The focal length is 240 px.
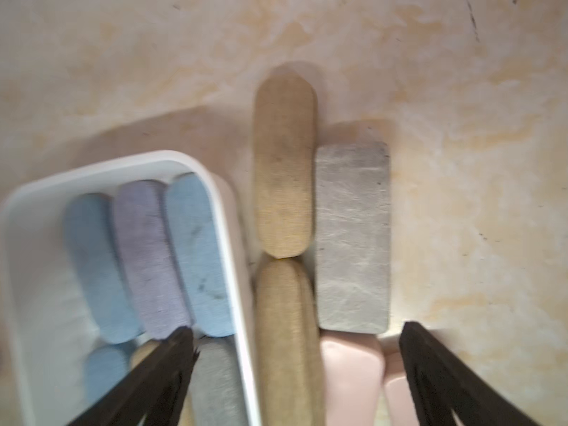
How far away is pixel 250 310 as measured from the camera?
238mm

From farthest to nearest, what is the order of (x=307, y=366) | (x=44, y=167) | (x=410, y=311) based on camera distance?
(x=44, y=167)
(x=410, y=311)
(x=307, y=366)

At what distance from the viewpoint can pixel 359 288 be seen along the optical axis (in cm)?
21.2

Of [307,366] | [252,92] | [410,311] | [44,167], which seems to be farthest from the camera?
[44,167]

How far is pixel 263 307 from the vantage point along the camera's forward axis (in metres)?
0.228

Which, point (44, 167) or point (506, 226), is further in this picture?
point (44, 167)

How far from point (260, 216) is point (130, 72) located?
0.781 feet

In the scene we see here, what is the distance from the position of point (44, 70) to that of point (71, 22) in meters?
0.068

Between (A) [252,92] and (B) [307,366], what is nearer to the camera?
(B) [307,366]

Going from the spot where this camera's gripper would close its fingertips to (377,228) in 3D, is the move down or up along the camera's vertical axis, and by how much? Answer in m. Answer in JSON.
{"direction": "up", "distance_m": 0.037}

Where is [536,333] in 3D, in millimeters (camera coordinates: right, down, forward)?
(234, 105, 211)

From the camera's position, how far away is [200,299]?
24.2cm

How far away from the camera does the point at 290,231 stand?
22.0cm

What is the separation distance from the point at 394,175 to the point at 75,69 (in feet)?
1.321

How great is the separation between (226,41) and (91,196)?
21.8 centimetres

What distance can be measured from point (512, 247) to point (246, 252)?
0.261m

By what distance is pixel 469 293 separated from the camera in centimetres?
22.2

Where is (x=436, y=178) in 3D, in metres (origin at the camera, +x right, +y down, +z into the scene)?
(0.148, -0.031, 0.225)

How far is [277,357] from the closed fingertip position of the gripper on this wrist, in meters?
0.136

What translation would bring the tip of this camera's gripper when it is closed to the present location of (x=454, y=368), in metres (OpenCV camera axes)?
(0.045, -0.007, -0.028)

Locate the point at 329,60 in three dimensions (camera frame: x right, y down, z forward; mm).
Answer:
(47, -147, 242)

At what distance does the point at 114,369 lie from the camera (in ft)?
0.916

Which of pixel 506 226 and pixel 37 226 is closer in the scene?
pixel 506 226

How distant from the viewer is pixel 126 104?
0.971ft

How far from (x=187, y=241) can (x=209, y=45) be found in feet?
0.667

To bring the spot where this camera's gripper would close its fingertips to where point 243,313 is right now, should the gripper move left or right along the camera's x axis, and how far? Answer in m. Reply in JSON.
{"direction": "left", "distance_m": 0.039}

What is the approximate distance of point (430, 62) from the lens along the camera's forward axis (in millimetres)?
221
